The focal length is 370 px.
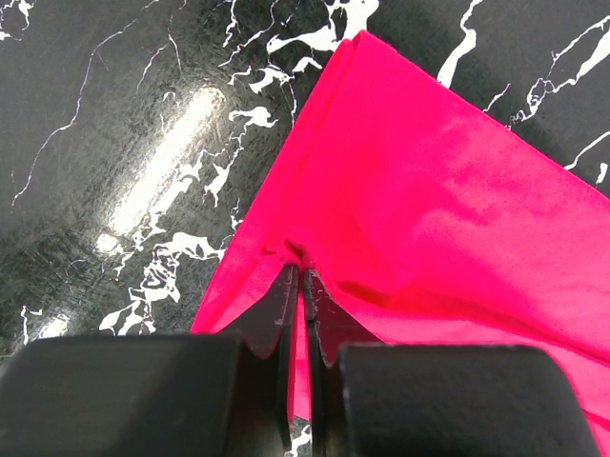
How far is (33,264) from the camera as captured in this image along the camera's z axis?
20.1 centimetres

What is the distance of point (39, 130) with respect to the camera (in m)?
0.182

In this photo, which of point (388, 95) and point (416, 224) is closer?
point (388, 95)

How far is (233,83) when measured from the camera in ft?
0.595

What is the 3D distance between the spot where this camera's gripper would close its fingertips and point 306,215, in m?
0.055

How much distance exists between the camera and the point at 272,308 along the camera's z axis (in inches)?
3.98

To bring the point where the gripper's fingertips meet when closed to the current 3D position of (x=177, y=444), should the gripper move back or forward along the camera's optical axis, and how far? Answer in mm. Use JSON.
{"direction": "back", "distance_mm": 112}

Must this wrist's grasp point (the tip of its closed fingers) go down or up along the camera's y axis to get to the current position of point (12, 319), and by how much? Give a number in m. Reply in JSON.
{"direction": "down", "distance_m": 0.031}

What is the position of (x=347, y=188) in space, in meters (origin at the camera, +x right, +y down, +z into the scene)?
(0.021, -0.023, 0.195)

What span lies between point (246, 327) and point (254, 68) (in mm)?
139

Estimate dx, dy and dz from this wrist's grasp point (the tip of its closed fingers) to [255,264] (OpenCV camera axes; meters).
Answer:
(-0.026, -0.002, 0.054)

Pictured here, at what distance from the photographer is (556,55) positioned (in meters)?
0.187

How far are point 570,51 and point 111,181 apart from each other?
24.5 centimetres

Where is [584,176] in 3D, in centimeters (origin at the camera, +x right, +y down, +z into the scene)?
(15.7, -3.1, 20.7)

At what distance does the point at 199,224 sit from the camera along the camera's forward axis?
0.201 meters

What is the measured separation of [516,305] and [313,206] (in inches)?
5.53

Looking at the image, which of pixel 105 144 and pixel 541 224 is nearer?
pixel 105 144

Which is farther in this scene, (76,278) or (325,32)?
(76,278)

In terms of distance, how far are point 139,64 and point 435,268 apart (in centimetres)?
18.7

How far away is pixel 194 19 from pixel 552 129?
192 millimetres

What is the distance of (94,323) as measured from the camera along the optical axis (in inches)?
8.41

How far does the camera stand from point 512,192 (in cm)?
20.4

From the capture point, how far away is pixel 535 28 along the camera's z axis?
18.3 centimetres

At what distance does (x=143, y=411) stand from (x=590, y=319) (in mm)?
280

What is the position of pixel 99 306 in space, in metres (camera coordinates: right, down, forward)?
(-0.118, 0.042, 0.211)
